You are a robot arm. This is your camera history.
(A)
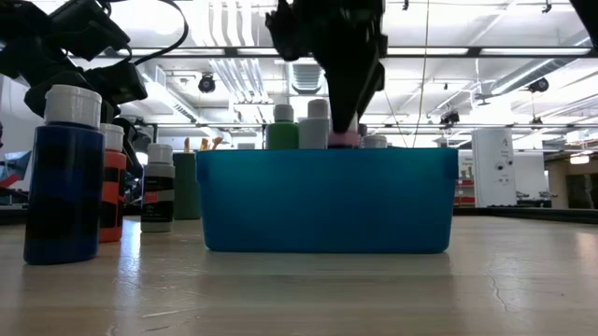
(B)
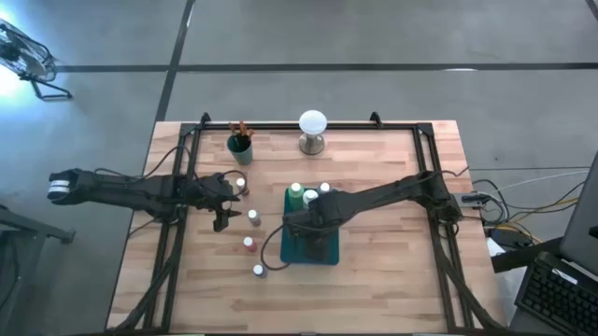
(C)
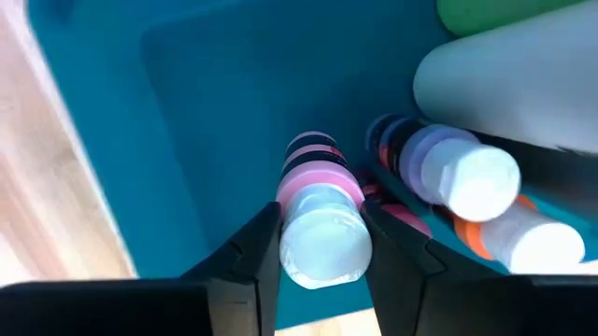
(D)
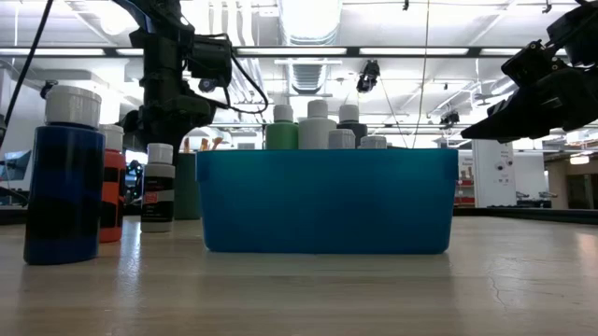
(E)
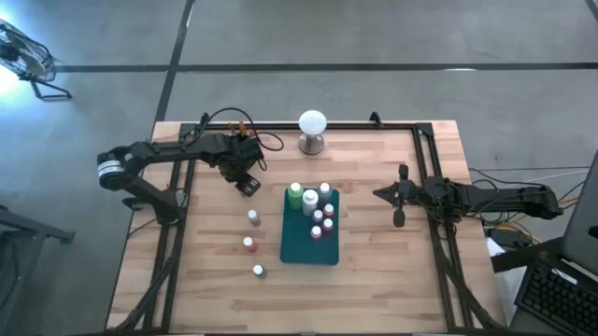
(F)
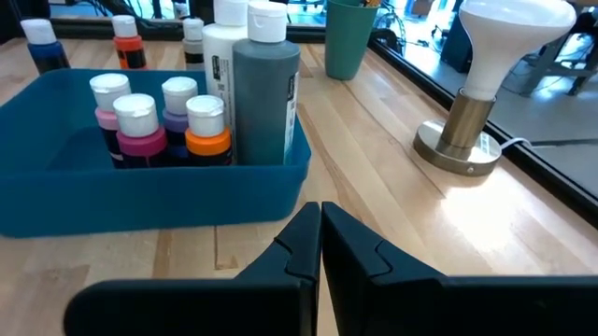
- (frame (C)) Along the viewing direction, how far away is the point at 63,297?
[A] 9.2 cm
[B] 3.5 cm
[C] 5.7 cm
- B
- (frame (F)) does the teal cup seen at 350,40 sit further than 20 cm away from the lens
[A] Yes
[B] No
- A
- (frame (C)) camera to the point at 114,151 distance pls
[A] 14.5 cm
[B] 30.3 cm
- A
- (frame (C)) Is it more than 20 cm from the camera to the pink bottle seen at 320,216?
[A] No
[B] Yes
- A
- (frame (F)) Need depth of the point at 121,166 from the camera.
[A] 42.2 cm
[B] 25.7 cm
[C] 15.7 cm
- B
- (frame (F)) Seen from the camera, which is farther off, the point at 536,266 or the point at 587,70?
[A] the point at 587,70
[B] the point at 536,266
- A
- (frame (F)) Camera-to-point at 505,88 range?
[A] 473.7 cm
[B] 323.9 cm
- B
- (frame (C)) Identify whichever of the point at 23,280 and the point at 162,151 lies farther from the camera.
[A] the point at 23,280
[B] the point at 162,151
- A
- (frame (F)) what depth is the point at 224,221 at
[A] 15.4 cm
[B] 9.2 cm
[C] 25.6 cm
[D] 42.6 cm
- C
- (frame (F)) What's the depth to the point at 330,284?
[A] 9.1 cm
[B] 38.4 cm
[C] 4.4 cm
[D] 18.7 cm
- A
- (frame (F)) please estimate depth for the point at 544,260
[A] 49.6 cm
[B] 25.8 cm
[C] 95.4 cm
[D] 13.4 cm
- B
